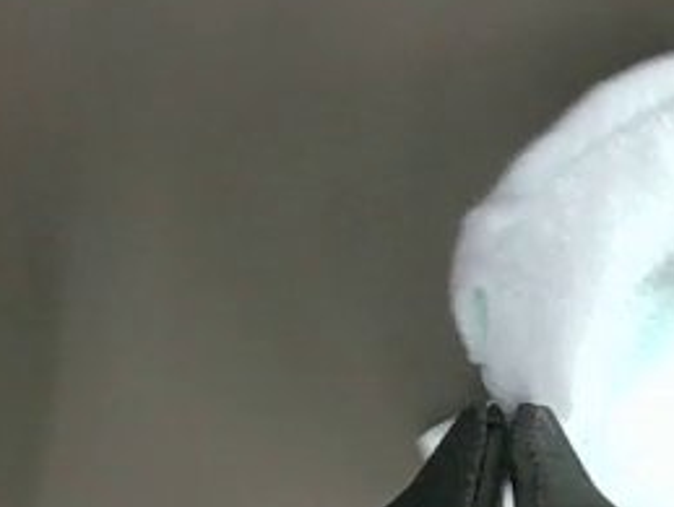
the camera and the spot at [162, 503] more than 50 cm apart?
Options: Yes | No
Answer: No
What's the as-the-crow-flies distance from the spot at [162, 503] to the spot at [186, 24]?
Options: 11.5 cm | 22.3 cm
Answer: 11.5 cm
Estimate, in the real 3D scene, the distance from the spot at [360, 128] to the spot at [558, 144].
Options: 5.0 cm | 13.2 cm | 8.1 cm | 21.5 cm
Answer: 5.0 cm
